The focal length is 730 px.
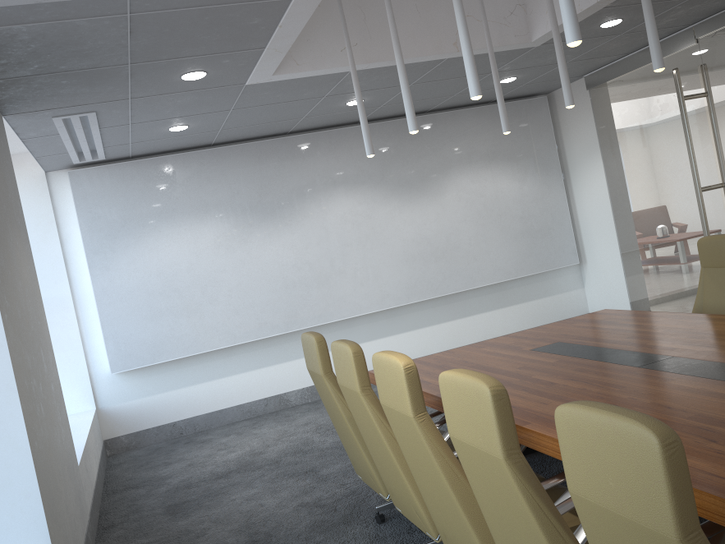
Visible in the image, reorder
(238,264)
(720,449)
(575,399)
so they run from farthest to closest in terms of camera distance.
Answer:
(238,264), (575,399), (720,449)

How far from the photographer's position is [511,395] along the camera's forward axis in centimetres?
421

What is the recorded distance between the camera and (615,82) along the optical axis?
365 inches

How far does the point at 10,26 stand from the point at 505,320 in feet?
25.9

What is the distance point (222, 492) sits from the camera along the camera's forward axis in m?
6.47

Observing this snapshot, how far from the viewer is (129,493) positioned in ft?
23.1

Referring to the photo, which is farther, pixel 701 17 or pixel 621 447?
pixel 701 17

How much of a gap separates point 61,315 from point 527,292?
6301 mm

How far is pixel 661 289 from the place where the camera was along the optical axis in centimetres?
928

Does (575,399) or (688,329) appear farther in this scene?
(688,329)

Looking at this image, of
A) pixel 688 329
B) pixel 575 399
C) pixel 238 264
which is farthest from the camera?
pixel 238 264

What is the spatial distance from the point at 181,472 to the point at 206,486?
2.46ft

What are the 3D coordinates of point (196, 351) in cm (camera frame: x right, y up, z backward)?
(-204, -98, -896)

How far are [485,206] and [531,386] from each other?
6.12 metres

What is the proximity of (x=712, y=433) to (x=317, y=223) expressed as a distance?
690 centimetres

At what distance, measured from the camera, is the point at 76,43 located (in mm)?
4514

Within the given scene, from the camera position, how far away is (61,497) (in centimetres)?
473

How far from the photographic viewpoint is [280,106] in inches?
302

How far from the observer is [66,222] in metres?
8.73

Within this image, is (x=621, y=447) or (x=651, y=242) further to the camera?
(x=651, y=242)

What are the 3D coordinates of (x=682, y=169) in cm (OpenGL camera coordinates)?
(372, 119, -850)

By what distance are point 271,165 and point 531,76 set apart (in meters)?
3.44

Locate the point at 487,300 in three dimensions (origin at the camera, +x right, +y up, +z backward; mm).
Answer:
(1777, -402, -10397)
